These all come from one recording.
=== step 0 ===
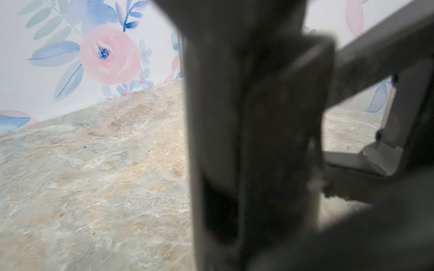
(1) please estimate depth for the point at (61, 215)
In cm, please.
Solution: Looks like 25.0 centimeters.
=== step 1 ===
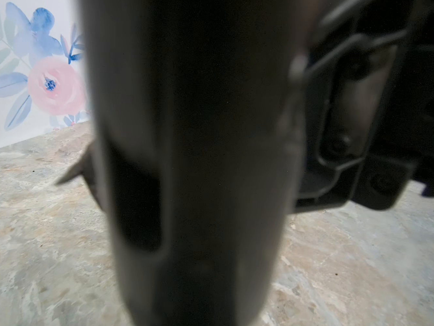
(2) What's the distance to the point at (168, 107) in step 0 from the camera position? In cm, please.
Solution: It's 50.3 centimeters away.
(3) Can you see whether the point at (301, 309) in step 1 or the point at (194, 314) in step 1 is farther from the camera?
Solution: The point at (301, 309) in step 1 is the more distant one.
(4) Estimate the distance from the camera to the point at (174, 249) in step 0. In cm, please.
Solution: The depth is 20.7 centimeters.
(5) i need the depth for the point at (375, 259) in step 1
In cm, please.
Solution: The depth is 23.3 centimeters.
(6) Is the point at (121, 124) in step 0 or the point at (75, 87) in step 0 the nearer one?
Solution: The point at (121, 124) in step 0 is closest.
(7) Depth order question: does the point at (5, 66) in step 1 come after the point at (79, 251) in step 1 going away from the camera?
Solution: Yes
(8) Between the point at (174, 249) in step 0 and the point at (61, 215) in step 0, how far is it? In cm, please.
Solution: Straight line: 12.5 centimeters.
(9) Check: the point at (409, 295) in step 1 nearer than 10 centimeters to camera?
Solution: No
